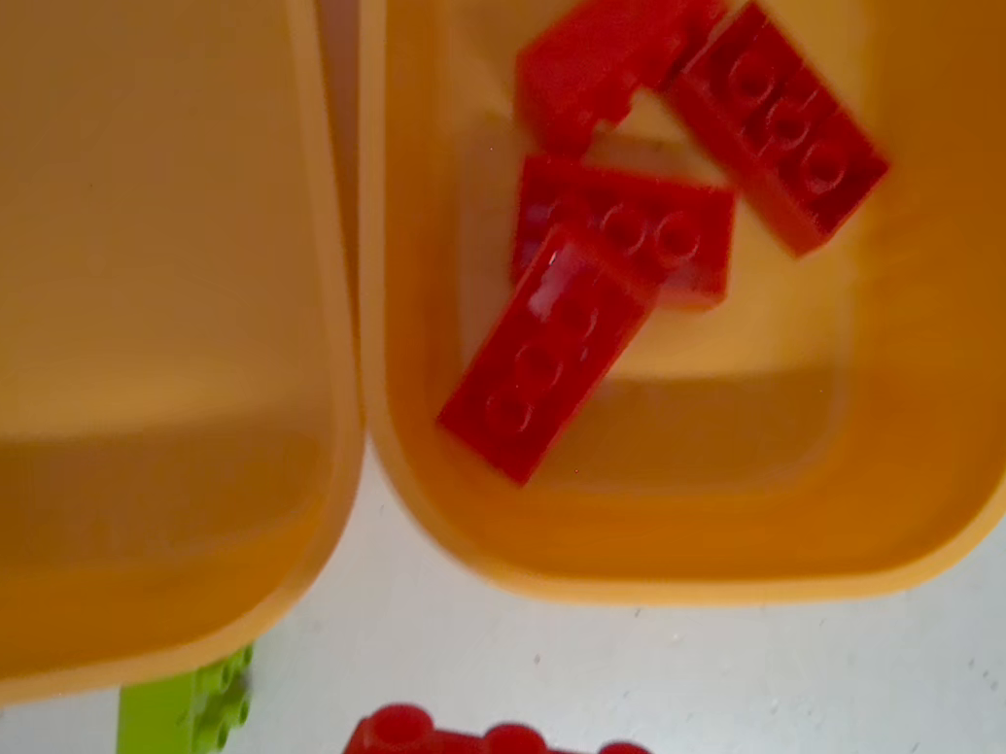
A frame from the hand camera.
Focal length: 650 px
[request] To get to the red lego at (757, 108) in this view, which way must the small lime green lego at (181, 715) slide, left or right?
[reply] right
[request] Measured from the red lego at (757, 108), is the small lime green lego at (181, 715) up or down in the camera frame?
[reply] down
